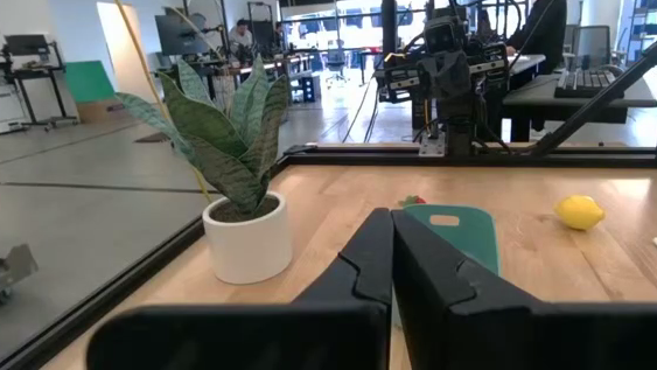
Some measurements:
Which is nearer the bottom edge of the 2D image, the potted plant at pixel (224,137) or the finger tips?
the finger tips
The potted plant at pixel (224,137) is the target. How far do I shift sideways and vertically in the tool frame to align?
left by 14.0 centimeters and down by 4.5 centimeters
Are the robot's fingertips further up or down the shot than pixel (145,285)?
up
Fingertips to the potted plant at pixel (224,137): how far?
29.3 centimeters
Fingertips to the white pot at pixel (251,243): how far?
32.1 centimeters
